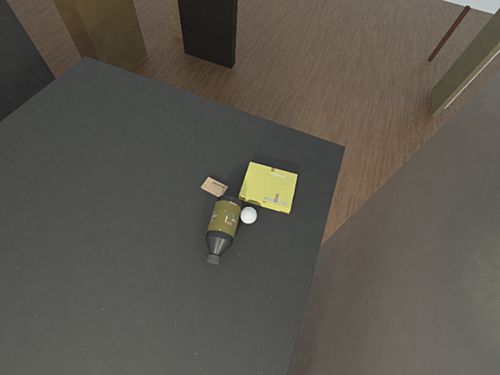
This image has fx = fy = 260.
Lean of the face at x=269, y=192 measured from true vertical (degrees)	90
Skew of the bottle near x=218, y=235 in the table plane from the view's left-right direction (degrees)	78
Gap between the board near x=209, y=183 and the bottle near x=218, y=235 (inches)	0.9
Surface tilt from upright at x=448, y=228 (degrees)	0
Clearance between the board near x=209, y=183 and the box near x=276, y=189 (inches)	1.5
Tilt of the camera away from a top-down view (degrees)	31
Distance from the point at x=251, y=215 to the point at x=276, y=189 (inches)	4.6
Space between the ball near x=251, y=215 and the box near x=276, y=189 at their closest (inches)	1.0
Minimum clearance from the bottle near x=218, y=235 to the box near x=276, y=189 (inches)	1.1
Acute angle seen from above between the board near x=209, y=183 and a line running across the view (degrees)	27
